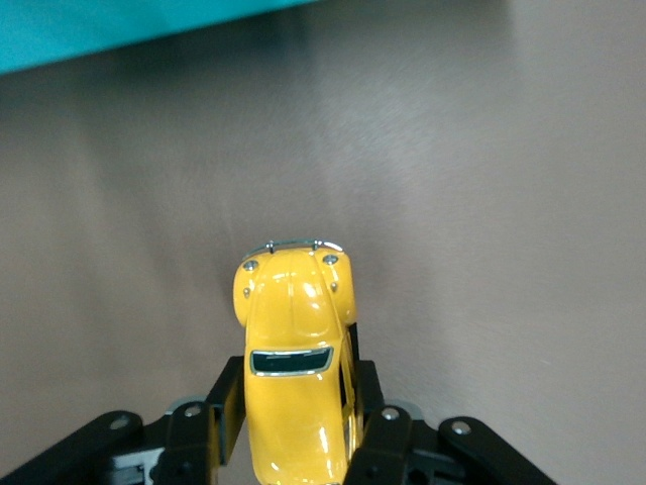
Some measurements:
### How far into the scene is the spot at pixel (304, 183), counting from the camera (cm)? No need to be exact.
Around 19 cm.

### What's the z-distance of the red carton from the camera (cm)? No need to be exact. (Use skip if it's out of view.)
skip

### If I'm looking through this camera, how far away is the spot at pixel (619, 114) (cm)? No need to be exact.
The camera is 17 cm from the spot at pixel (619, 114).

